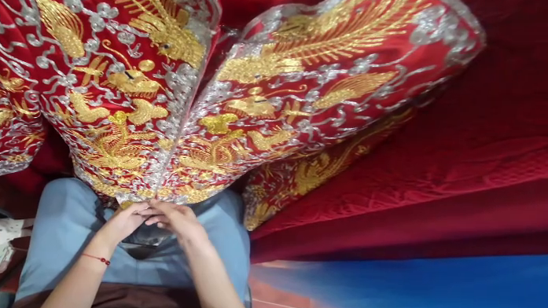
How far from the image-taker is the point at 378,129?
373 mm

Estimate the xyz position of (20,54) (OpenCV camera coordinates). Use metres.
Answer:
(-0.204, -0.123, 0.152)

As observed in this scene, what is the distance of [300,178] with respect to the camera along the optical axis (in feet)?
1.492

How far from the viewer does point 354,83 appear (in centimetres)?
25.8

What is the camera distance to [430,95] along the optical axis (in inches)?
13.04

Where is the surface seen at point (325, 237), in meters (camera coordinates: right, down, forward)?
(0.064, 0.154, 0.411)

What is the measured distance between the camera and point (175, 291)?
38.0cm

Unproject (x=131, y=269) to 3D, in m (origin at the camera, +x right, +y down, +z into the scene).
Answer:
(-0.224, 0.271, 0.369)

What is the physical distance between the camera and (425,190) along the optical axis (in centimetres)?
29.2

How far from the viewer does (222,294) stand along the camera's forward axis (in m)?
0.335

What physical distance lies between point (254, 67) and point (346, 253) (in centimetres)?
37.4

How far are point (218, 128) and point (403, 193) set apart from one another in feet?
0.615

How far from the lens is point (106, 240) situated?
0.356 metres

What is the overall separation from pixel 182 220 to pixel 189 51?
0.310 meters

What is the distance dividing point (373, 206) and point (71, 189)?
50.1cm

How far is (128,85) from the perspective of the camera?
0.205 m
